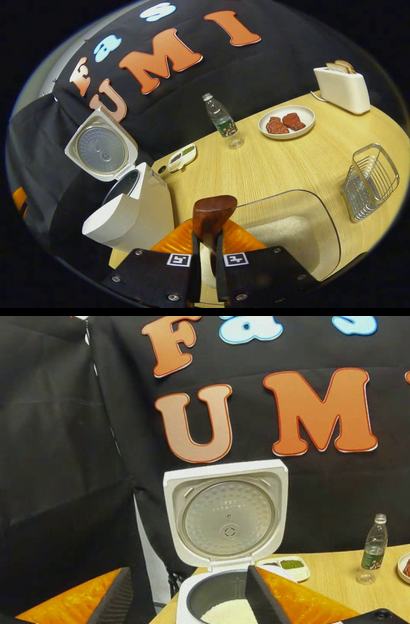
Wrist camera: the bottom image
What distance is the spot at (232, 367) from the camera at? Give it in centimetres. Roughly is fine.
77 cm
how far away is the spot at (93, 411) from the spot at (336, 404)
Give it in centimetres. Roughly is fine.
92 cm
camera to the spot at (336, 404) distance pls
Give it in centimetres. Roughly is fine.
66 cm
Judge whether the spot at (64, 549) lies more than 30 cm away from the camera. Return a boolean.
true
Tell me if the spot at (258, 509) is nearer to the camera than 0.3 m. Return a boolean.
false
